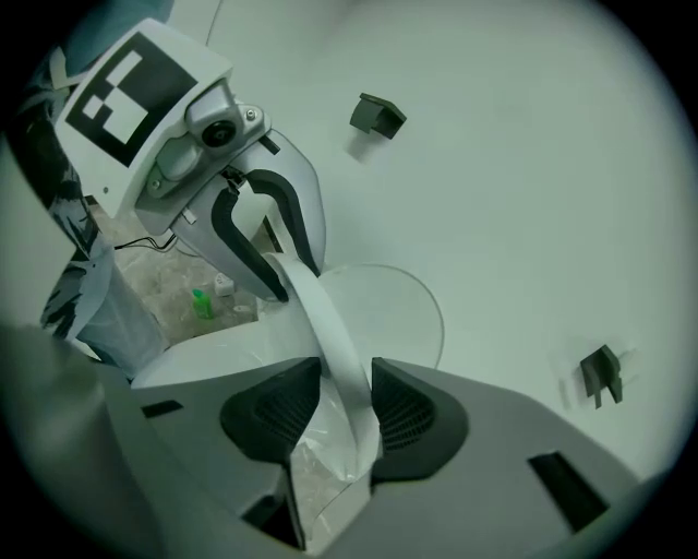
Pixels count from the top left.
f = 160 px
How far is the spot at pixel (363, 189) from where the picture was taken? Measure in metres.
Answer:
0.612
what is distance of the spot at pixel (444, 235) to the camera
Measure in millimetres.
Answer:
448
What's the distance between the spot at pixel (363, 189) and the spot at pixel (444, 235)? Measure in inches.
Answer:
14.1
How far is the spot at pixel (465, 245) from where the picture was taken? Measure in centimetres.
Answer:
41.3
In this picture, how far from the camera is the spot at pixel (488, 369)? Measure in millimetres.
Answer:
385
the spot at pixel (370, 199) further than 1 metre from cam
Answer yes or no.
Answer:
no
